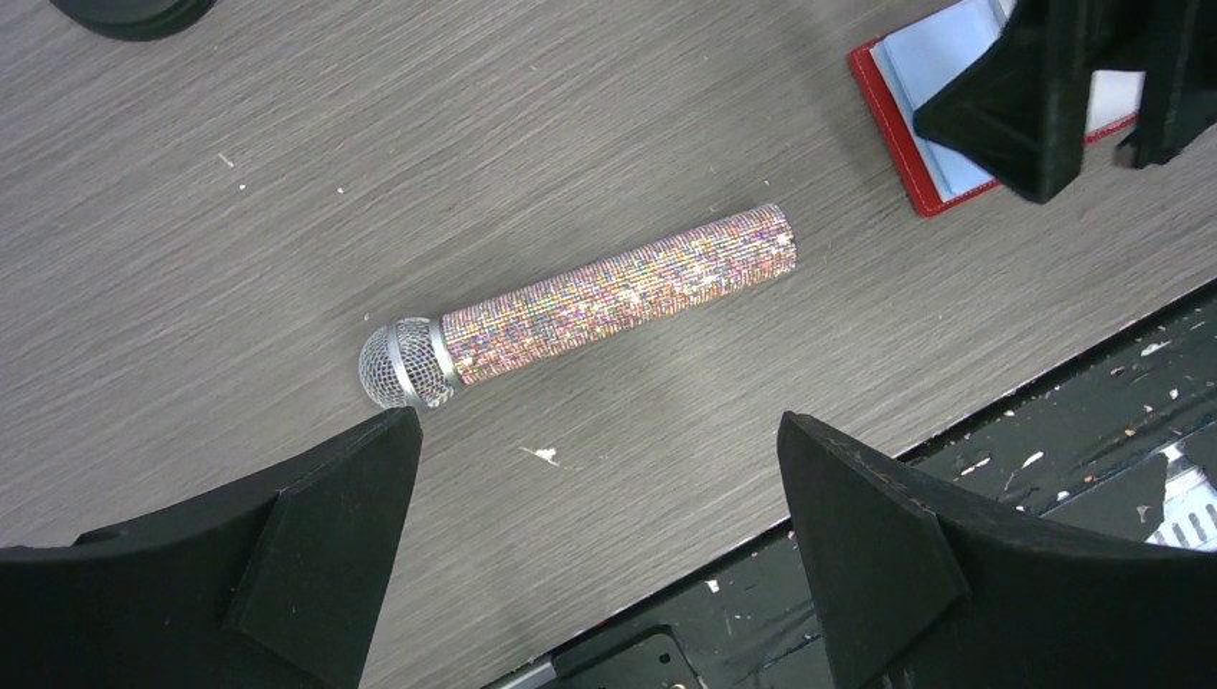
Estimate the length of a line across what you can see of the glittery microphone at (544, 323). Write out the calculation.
Physical size ≈ 22.7 cm
Edges: (361, 381), (794, 245)
Apparent size = sqrt((794 - 361)^2 + (381 - 245)^2) = 454 px
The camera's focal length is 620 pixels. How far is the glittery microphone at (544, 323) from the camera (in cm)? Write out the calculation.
Depth = focal length * physical size / apparent size = 620 * 22.7 / 454 = 31.0 cm
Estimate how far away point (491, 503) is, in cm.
35.2
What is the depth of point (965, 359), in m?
0.352
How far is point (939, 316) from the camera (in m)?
0.352
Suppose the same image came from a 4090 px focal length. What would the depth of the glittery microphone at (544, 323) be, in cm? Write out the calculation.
Depth = focal length * physical size / apparent size = 4090 * 22.7 / 454 = 204.5 cm
